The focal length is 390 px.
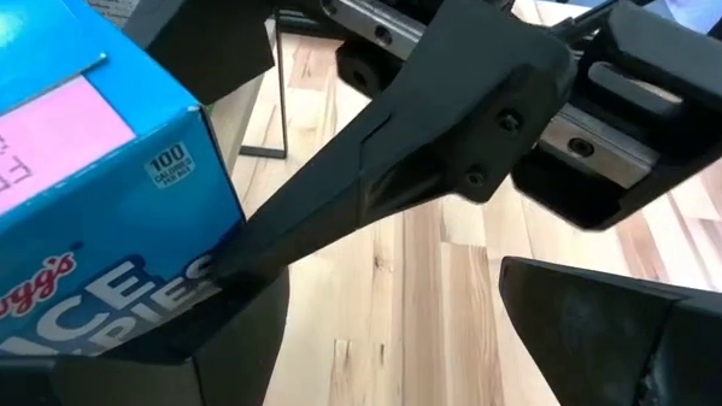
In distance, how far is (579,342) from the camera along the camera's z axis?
0.074m

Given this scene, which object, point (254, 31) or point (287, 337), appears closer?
point (254, 31)

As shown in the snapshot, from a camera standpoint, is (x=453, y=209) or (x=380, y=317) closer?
(x=380, y=317)

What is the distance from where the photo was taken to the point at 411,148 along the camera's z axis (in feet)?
0.256

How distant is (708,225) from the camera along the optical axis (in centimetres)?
41.6

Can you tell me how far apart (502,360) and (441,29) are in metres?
0.293

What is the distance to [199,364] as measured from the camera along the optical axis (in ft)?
0.192

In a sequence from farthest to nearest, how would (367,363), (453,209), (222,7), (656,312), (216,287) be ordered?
(453,209) → (367,363) → (222,7) → (216,287) → (656,312)

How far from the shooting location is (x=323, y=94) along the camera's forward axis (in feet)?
1.443

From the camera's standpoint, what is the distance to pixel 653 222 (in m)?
0.408

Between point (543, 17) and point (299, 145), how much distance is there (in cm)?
46.9

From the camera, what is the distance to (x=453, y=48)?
79 mm

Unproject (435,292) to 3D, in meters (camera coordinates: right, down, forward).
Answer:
(0.063, 0.076, 0.331)

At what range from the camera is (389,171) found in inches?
3.26

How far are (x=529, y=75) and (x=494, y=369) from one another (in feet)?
0.922

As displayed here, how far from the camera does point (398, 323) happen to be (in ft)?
1.018

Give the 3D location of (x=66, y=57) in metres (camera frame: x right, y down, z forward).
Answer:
(-0.047, -0.023, 0.062)

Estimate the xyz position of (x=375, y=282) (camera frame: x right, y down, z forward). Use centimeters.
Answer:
(1.2, 6.7, 32.7)

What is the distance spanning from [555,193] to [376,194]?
0.061m

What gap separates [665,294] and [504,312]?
28.7 centimetres

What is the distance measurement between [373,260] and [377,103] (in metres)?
0.266

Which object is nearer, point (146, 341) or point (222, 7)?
point (146, 341)

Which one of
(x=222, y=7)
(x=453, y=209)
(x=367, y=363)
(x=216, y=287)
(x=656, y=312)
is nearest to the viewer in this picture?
(x=656, y=312)
